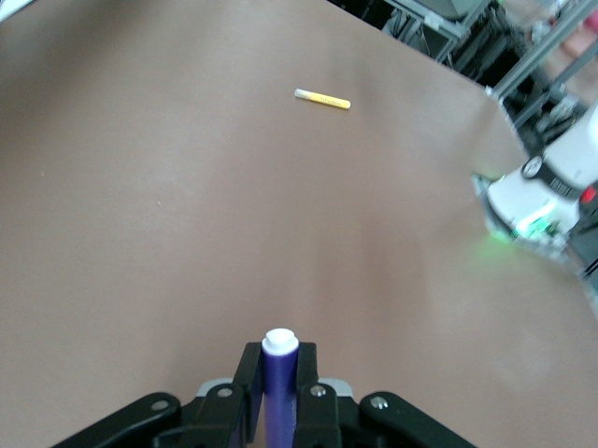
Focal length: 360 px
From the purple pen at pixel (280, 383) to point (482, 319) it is 21.5in.
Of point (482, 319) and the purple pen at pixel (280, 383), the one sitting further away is point (482, 319).
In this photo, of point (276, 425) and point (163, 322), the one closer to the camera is point (276, 425).
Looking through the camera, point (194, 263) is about 16.8in away.
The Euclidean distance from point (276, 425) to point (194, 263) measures 12.1in.
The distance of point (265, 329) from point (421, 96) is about 33.2in.
